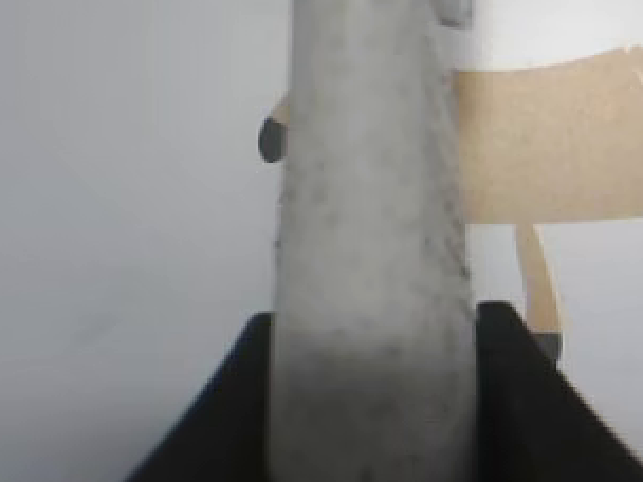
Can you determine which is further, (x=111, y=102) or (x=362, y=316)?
(x=111, y=102)

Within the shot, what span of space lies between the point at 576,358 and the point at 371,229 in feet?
0.204

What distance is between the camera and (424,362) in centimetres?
9.4

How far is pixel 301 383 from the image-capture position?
3.72 inches

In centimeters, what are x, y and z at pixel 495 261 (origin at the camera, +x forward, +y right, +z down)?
(15.1, 2.6, 0.3)

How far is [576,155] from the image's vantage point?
149mm

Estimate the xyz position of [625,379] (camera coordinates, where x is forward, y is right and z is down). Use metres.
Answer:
(0.148, 0.044, 0.020)

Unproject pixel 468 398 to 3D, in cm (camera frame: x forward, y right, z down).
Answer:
(9.8, 1.4, 1.5)

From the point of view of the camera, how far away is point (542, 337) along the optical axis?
0.492 feet

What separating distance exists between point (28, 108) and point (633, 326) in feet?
0.321

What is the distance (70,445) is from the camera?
6.43 inches

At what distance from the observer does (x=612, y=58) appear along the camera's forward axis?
0.485 feet

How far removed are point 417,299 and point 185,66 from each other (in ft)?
0.253

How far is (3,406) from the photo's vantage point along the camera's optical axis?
0.165 meters

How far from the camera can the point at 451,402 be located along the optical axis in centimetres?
9.5

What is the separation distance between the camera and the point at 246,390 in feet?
0.329

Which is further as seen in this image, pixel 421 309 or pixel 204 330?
pixel 204 330

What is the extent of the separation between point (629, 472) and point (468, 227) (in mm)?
70

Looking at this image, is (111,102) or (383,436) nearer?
(383,436)

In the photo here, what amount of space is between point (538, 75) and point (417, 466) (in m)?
0.077

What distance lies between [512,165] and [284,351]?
65 millimetres
